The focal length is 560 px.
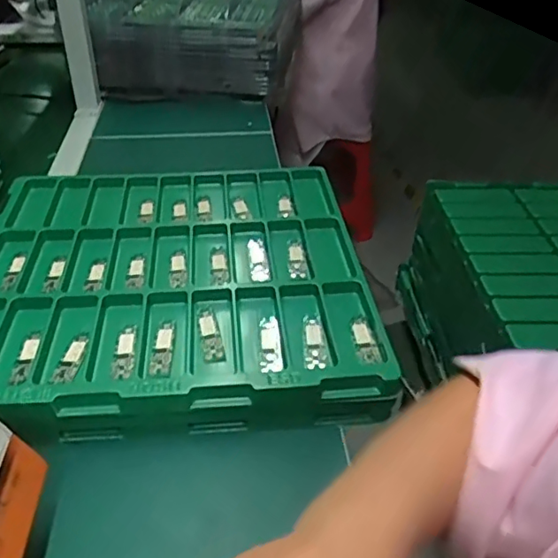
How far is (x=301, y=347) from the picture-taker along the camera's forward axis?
495mm

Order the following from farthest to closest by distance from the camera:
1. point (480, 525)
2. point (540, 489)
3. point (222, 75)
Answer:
point (222, 75) > point (480, 525) > point (540, 489)

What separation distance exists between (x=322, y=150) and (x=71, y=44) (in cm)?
100.1

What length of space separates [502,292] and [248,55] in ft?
1.996

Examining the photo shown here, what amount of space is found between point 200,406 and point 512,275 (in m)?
0.408

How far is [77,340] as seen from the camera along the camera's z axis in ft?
1.615

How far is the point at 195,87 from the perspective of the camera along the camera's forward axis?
39.46 inches

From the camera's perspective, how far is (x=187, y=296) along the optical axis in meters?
0.532

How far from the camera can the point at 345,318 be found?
53.3 centimetres

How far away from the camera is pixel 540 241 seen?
0.724 meters

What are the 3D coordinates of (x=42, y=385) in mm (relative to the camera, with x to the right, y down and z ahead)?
(-190, 85, 442)

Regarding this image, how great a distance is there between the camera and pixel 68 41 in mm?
907

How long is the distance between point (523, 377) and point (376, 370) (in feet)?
0.447

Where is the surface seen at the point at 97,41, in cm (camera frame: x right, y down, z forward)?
(-31.9, -41.8, 97.2)

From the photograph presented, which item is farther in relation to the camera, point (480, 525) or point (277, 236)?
point (277, 236)

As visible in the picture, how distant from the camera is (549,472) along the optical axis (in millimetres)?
271

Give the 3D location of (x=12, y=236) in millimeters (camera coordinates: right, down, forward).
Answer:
(-291, -46, 600)

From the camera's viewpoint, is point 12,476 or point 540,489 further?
point 12,476

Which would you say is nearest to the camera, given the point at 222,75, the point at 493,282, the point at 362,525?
the point at 362,525

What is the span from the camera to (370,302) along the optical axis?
0.534 metres

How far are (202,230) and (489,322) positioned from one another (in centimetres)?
33.0

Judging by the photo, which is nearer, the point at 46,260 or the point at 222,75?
the point at 46,260

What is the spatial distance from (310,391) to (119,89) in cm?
77.6
